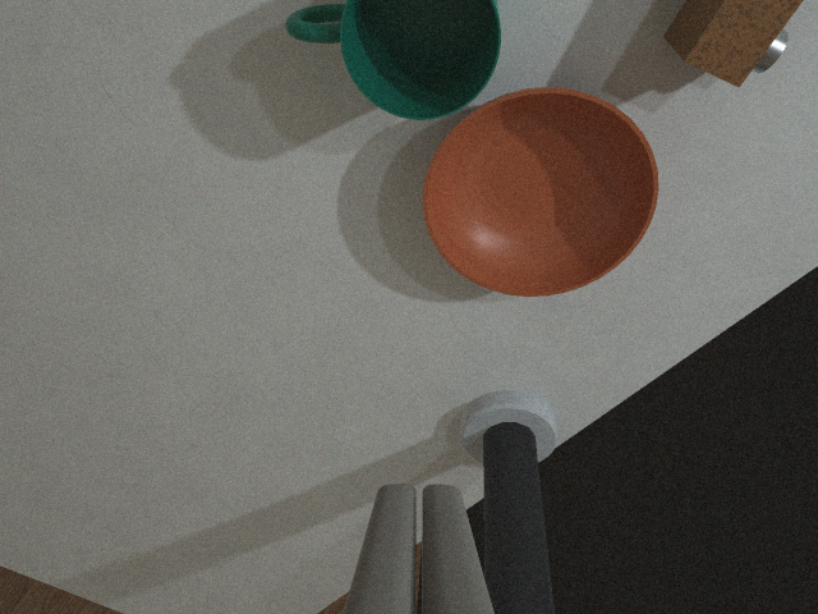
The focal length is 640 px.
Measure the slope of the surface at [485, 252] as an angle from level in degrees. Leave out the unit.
50
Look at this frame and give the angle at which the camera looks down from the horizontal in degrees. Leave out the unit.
52
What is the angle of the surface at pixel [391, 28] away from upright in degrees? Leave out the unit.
90
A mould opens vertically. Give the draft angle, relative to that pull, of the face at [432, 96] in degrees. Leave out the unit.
0
